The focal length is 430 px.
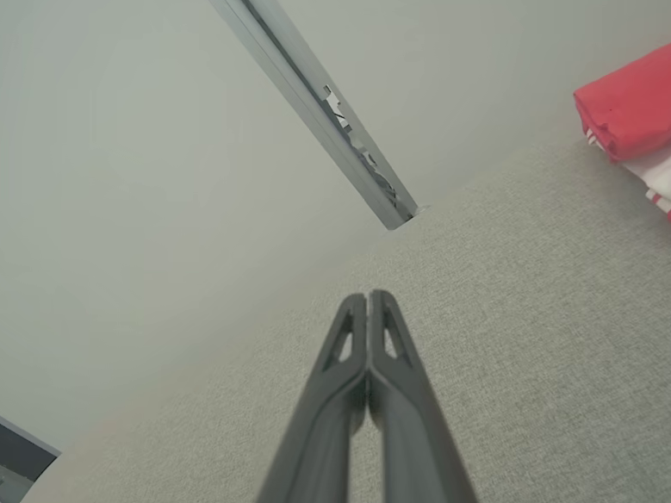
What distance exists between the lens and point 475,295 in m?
0.28

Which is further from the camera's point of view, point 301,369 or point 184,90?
point 184,90

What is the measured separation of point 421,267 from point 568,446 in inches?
7.67

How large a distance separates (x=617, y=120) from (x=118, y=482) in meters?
0.54

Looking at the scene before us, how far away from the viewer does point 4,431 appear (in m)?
1.40

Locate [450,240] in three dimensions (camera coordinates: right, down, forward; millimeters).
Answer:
(99, -9, 360)

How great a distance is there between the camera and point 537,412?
194 mm

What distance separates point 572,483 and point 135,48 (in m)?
0.75

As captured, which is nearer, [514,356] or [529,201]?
[514,356]

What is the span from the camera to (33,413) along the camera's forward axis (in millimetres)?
990

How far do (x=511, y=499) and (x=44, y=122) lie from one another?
0.82 meters

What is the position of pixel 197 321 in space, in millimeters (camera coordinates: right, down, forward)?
(-274, 141, 867)

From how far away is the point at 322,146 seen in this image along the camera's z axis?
713mm

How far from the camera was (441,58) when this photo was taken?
64.3 centimetres

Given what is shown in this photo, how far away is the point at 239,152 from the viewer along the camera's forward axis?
0.72 m

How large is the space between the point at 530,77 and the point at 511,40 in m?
0.06

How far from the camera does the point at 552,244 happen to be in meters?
0.27

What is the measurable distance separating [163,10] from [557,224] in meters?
0.62

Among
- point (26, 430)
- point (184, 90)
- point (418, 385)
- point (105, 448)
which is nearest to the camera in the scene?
point (418, 385)

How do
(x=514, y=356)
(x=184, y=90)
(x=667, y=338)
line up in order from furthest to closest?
(x=184, y=90), (x=514, y=356), (x=667, y=338)

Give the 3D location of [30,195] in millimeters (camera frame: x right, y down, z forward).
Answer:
(-521, -96, 760)

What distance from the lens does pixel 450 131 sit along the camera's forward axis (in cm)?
69.2
